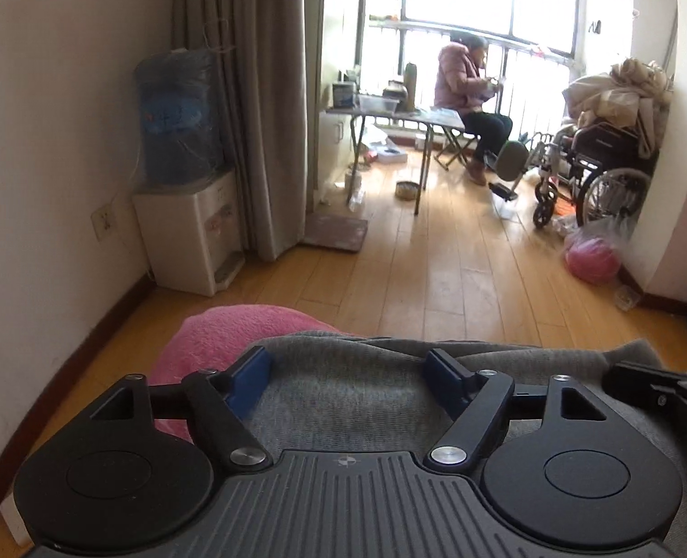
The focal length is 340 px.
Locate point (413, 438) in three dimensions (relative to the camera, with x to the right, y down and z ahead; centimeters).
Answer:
(2.7, 6.1, 11.9)

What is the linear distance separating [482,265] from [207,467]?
1.29 m

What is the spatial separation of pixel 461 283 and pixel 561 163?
3.122ft

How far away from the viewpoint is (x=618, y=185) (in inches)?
46.96

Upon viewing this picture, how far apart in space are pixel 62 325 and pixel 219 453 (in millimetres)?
854

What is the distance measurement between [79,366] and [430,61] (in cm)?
265.3

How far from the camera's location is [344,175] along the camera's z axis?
169.6 centimetres

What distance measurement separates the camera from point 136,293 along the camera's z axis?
88.9cm

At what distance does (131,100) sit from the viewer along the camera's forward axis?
2.242 ft

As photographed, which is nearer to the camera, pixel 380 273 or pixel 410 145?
pixel 380 273

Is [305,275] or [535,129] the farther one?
[535,129]

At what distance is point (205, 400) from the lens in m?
0.09

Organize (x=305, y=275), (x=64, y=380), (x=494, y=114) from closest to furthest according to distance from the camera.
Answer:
(x=64, y=380)
(x=305, y=275)
(x=494, y=114)

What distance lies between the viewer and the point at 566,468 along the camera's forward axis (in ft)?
0.16

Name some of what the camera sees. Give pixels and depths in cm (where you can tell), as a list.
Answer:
- wheelchair [592, 179]: 122.0 cm
- wooden plank floor [438, 275]: 114.6 cm
- barred window [483, 25]
- water dispenser [188, 233]

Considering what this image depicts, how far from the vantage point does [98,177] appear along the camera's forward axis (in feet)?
2.15

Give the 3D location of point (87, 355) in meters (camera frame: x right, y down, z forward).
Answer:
(-0.676, 0.202, 0.693)

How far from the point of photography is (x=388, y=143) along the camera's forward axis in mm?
2261
